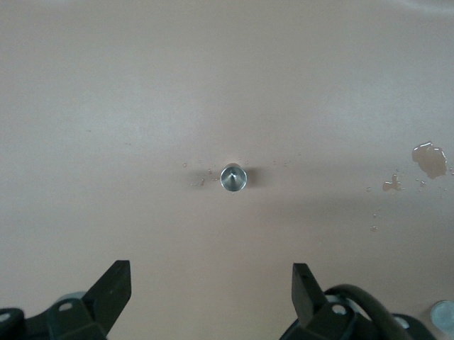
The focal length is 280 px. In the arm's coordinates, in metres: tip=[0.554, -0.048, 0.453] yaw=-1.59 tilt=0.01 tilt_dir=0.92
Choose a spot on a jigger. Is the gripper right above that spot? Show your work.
Jigger: at (232, 178)
Where the gripper would land: (227, 184)
Offset right in the picture ~ 0.012 m
Offset up in the picture ~ 0.026 m
Picture right, in the arm's axes = (cos(yaw), sin(yaw)) = (cos(-1.59), sin(-1.59)) = (-0.019, -1.000)
Picture up, in the arm's axes = (-sin(yaw), cos(yaw)) = (1.000, -0.019)
Move = offset right * picture right + offset up * picture up = 0.012 * (-0.019, -1.000) + 0.026 * (1.000, -0.019) = (0.026, -0.012) m
Target = tip + move = (0.554, -0.048) + (0.026, -0.012) = (0.580, -0.060) m
Length of the move = sqrt(0.026**2 + (-0.012)**2) = 0.029 m
Lined up (within 0.02 m)? 0.029 >= 0.02, so no
